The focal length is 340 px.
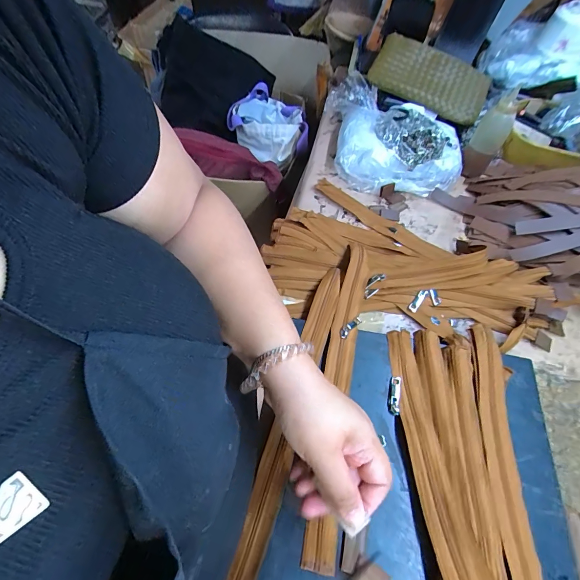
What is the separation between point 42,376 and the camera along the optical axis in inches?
5.86

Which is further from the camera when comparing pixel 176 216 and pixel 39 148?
pixel 176 216

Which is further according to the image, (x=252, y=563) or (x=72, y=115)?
(x=252, y=563)

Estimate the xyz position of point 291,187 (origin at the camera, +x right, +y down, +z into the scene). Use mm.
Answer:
(3, -206, 682)

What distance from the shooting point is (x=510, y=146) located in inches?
23.95

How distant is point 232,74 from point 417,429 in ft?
2.75

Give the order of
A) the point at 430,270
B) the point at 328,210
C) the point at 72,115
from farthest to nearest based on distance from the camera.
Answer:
the point at 328,210 → the point at 430,270 → the point at 72,115

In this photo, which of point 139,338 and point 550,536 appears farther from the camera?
point 550,536

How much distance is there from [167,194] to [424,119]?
1.622 ft

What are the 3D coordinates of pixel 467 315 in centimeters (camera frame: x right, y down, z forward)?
(23.8, 3.4, 45.3)

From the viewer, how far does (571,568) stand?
30.6cm

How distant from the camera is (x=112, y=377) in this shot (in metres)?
0.16

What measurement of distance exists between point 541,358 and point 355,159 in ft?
1.29

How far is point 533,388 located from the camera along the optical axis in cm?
38.7

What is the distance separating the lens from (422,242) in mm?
513

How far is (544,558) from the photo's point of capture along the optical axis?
1.005 ft

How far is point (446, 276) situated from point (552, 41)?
492 mm

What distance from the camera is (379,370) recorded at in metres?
0.39

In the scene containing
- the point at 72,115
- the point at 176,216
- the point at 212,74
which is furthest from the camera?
the point at 212,74

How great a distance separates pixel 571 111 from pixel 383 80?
0.31 meters

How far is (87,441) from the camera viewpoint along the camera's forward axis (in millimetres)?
157

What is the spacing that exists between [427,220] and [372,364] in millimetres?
276

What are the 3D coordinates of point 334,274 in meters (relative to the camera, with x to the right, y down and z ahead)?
(0.060, -0.021, 0.461)
